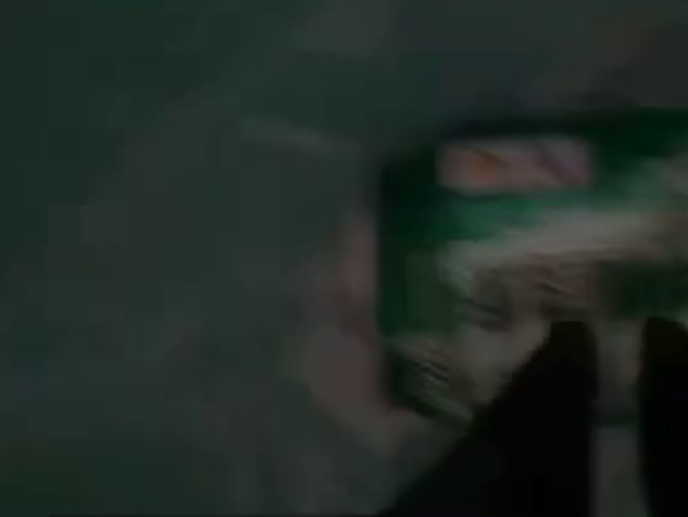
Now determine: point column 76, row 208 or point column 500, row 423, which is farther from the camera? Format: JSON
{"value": "point column 76, row 208"}
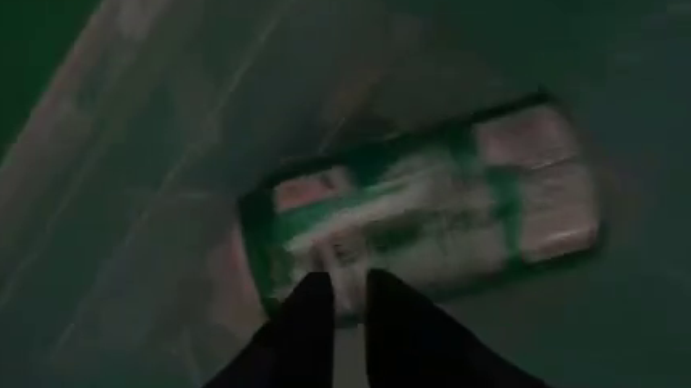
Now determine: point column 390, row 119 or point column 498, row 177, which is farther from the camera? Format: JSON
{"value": "point column 390, row 119"}
